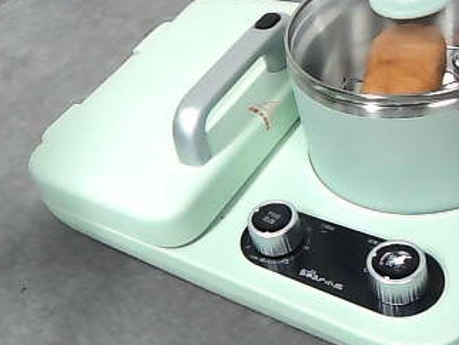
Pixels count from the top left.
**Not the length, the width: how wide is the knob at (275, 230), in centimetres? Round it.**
3 cm

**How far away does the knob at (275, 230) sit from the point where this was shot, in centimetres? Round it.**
40 cm

